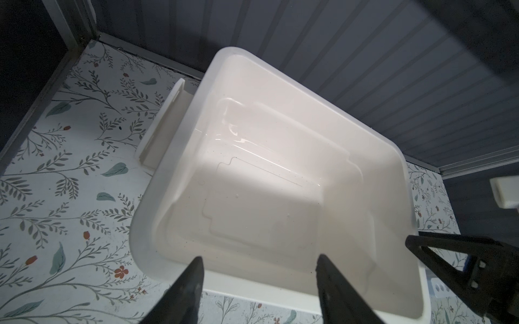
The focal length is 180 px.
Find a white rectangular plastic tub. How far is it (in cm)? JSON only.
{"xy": [278, 184], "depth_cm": 38.1}
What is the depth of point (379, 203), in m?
0.30
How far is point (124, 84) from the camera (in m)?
0.32
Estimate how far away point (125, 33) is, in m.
0.36
